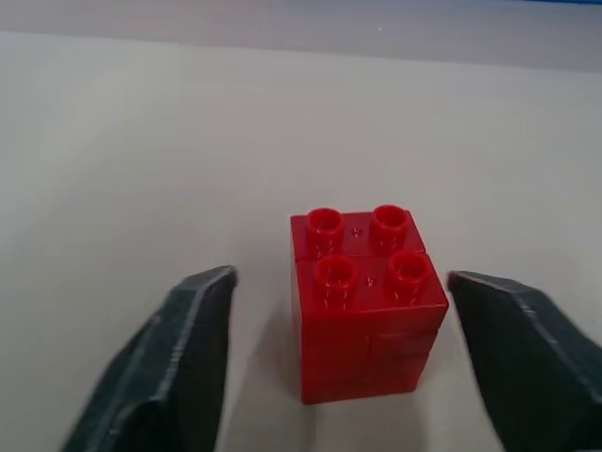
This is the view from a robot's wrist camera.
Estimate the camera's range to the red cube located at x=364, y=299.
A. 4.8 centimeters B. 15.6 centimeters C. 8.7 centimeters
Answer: C
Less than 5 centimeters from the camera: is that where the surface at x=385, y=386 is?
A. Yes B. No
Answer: B
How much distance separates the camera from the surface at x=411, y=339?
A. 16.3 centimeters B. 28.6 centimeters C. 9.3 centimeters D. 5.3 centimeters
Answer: C
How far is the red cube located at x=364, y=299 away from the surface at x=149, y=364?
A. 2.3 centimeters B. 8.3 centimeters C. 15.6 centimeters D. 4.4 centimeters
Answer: D
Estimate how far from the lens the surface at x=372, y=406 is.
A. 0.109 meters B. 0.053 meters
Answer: A
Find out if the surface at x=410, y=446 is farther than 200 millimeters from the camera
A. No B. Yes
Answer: A
